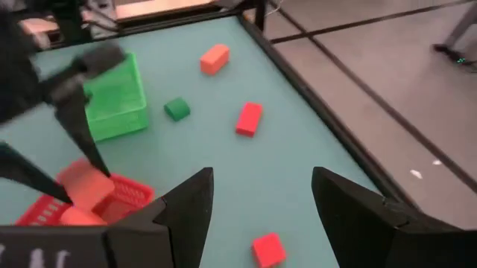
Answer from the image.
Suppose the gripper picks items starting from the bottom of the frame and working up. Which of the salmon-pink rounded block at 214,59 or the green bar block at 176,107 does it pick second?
the salmon-pink rounded block
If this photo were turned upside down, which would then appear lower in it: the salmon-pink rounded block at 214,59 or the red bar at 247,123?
the salmon-pink rounded block
